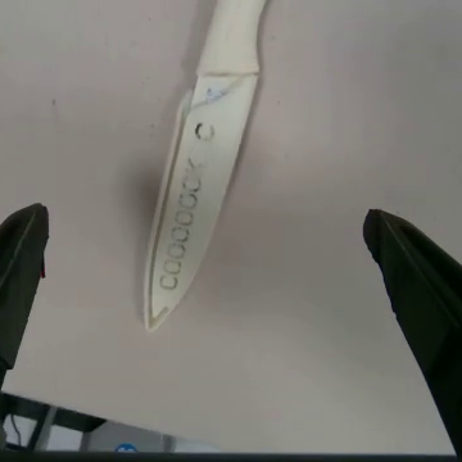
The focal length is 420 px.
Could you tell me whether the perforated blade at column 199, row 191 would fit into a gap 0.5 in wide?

No

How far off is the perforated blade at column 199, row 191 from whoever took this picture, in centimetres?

Somewhere near 16.9 cm.

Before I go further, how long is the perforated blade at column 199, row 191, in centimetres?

Approximately 10.2 cm.

